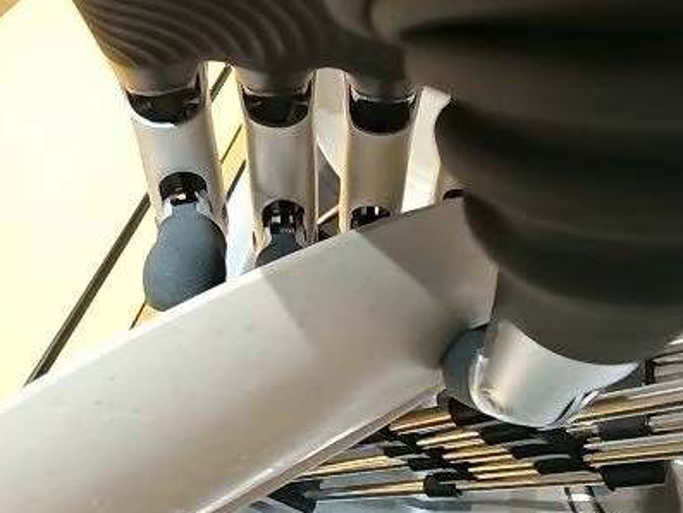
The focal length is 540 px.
From the look of it, pixel (221,198) is 14.6 cm from the camera.
Of pixel (486,265) and pixel (74,405), the one in front from the camera's view is pixel (74,405).
Compared with pixel (283,405), pixel (406,83) is farther from the lens by 5.0 cm.
